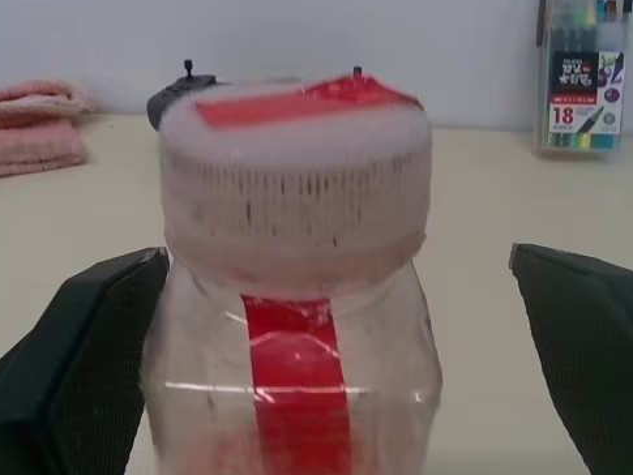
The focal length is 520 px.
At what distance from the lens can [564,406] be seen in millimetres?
86

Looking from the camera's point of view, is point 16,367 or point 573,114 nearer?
point 16,367

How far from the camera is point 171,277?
0.283ft

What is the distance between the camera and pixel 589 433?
7.8 cm

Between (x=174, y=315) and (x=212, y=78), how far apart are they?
0.47 meters

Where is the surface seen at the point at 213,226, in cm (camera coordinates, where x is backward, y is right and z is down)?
(-6.7, -1.3, -0.1)

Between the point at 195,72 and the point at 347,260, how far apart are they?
0.55 metres

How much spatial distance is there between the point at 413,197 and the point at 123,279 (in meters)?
0.04

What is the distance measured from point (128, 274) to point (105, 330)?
0.43 inches

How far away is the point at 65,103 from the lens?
518mm

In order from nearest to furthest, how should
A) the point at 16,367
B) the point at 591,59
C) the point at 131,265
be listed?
the point at 16,367 < the point at 131,265 < the point at 591,59

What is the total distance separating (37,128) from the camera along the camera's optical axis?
1.623ft

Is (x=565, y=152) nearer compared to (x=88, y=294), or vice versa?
(x=88, y=294)

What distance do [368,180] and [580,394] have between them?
0.05 meters

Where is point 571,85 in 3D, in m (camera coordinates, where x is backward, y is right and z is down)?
(-0.486, 0.240, -0.144)

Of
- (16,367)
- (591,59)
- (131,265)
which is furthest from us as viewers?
(591,59)

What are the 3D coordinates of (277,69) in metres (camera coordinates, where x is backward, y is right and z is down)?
(-0.560, -0.043, -0.184)

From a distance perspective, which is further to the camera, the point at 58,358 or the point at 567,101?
the point at 567,101

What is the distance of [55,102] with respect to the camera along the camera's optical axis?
0.51 meters

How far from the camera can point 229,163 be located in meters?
0.06

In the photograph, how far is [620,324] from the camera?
2.72 inches

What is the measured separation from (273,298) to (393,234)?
1.9cm

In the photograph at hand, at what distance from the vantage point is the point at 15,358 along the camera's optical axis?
6.2 centimetres
